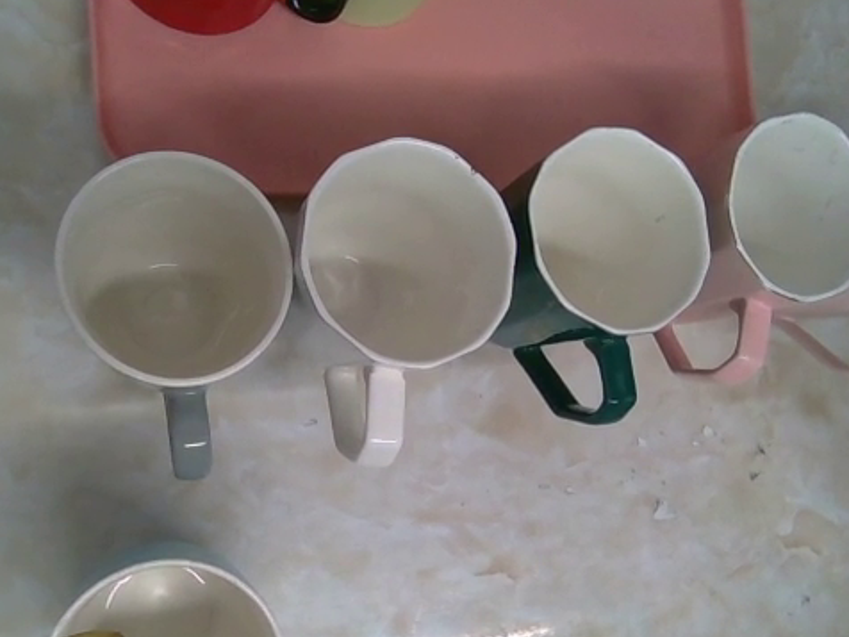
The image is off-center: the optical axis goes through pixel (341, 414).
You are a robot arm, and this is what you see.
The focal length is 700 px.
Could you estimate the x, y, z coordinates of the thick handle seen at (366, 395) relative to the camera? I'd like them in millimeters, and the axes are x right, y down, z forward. (9, -7, 261)
